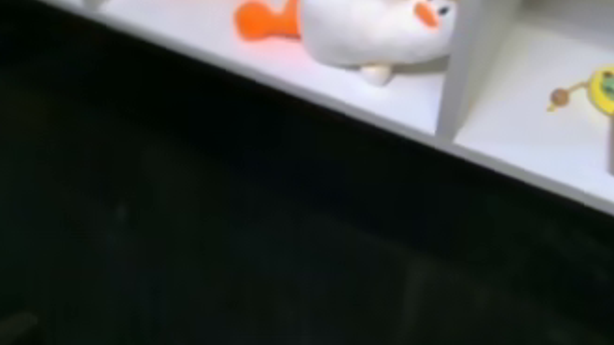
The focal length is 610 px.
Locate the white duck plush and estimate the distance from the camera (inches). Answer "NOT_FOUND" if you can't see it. (357, 10), 16 in
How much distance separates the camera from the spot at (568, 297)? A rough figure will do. ~17 in
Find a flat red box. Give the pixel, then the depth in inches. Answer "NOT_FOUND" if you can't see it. NOT_FOUND
